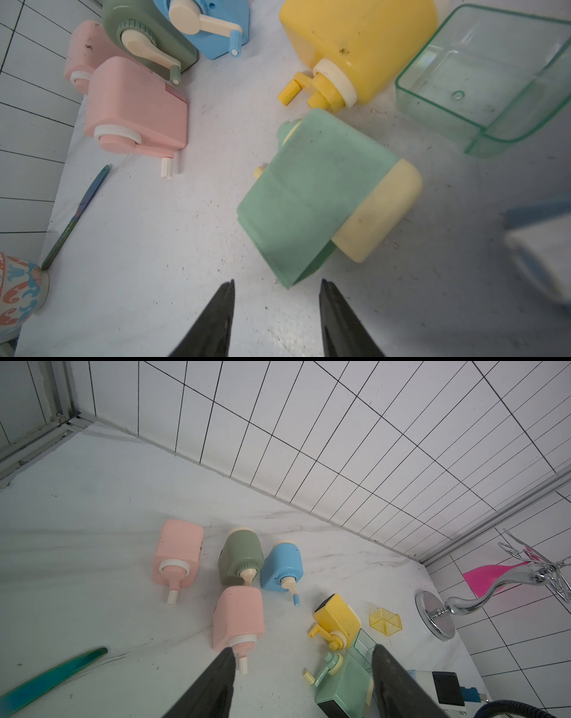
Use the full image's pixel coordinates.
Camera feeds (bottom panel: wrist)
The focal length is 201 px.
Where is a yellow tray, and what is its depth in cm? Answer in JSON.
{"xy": [385, 621], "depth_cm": 46.6}
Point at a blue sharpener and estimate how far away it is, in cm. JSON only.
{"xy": [282, 565], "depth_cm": 34.0}
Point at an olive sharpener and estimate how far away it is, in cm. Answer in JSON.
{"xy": [241, 555], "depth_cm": 30.6}
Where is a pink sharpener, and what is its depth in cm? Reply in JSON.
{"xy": [178, 549], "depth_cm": 26.2}
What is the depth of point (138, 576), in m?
0.288
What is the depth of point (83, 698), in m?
0.204
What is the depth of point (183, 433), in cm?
46.3
